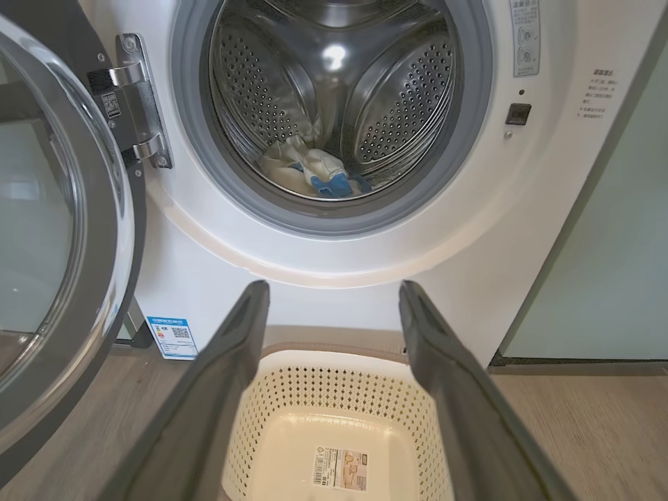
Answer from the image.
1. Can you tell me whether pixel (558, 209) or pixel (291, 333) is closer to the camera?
pixel (558, 209)
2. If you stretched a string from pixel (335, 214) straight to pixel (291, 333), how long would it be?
0.225 m
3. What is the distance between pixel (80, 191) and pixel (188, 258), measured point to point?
0.197 m
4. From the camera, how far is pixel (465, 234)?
0.438 m
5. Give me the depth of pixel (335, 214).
0.450 m
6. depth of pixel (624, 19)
0.280 m
